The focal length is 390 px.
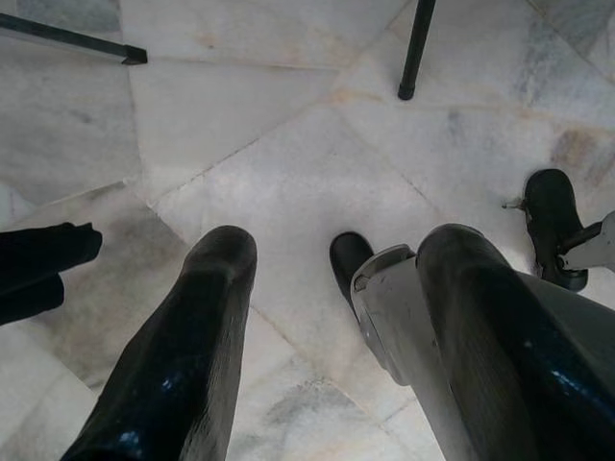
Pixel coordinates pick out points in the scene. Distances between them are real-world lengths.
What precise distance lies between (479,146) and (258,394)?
0.52 meters

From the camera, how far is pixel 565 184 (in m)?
0.58

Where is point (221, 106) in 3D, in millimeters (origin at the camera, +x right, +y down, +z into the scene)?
(-137, -193, 599)

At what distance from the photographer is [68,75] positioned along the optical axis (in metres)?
0.59

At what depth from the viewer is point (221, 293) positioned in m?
0.07

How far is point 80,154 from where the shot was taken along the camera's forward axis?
60.6 cm

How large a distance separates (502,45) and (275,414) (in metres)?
0.67

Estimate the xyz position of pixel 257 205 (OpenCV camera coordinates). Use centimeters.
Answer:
(-8.1, -3.9, 59.6)

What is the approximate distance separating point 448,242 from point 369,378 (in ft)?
1.85

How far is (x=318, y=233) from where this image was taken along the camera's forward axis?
609 millimetres

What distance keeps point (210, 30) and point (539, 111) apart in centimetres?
51.6

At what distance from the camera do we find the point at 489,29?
0.58 metres

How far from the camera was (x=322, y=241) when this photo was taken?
0.61 metres

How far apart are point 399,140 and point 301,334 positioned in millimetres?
336

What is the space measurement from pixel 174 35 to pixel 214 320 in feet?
2.12

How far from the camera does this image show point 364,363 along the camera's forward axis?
23.83 inches

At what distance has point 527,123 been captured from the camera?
590 millimetres

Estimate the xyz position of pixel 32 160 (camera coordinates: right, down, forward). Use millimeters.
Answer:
(-449, -113, 621)
